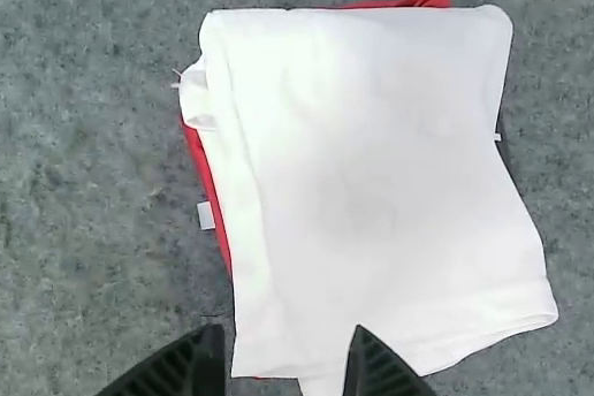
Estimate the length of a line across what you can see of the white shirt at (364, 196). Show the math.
Actual size: about 13.3 cm
Endpoints: (224, 219), (509, 174)
Size in the image = sqrt((509 - 224)^2 + (219 - 174)^2) = 289 px
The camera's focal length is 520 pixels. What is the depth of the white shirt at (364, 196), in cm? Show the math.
Depth = focal length * actual size / size in the image = 520 * 13.3 / 289 = 23.9 cm
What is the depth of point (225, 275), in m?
0.286
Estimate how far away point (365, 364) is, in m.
0.116
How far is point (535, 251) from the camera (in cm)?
24.8
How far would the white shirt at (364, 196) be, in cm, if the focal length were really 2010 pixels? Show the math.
Depth = focal length * actual size / size in the image = 2010 * 13.3 / 289 = 92.5 cm
